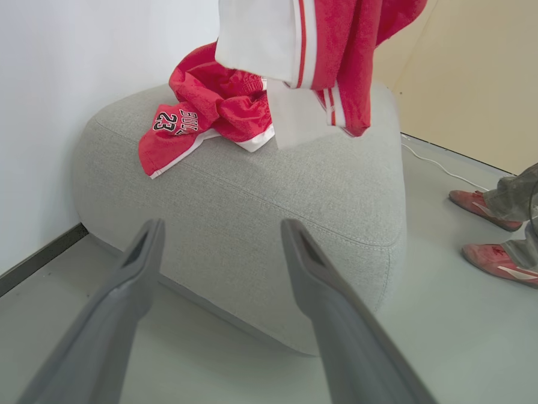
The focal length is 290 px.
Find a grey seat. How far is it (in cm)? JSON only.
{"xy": [264, 211], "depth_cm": 38.7}
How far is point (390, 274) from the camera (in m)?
0.376
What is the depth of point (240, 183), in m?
0.399
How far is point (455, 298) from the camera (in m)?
0.780
